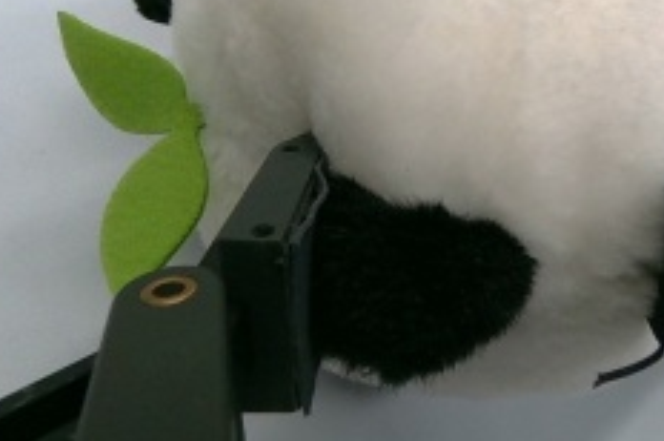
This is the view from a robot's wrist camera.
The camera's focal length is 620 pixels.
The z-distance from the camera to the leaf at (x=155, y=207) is 12 centimeters.
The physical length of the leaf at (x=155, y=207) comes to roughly 3 centimeters.
